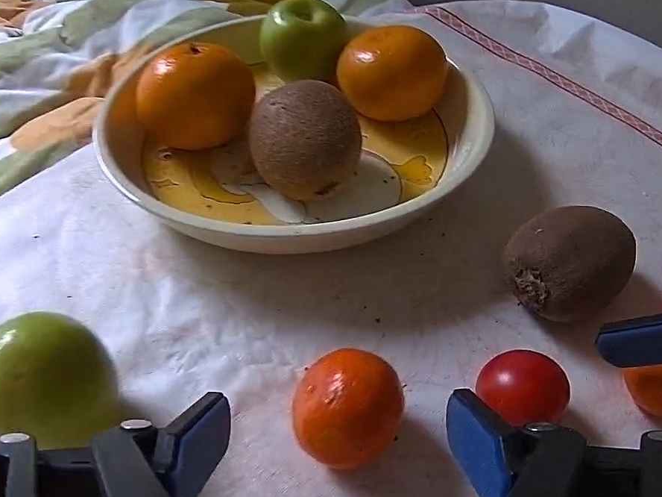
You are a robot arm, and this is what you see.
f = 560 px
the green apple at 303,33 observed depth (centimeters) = 29
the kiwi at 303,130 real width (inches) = 2
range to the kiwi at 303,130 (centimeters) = 23
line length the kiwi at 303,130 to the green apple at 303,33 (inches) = 4
